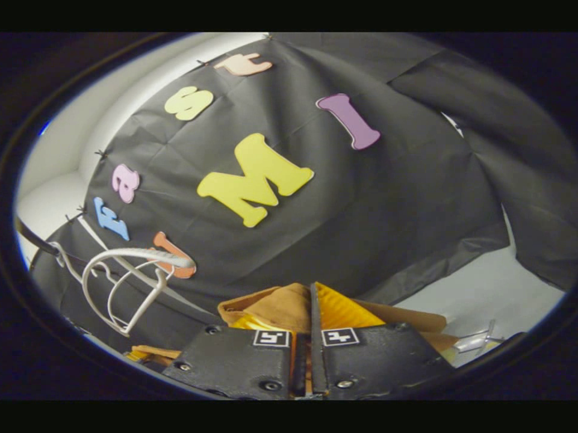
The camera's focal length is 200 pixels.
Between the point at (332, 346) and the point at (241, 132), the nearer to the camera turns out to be the point at (332, 346).
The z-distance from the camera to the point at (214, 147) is 73.2 centimeters.
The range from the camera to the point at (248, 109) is 63.3 centimeters.
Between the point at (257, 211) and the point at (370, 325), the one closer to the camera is the point at (370, 325).
